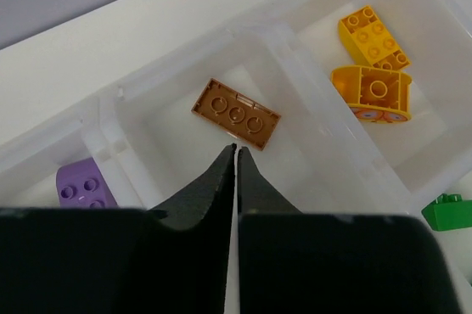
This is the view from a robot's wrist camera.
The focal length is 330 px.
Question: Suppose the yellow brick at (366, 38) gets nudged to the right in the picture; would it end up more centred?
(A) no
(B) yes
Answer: A

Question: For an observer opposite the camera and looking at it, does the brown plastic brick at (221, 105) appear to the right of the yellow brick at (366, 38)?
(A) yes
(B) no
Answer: A

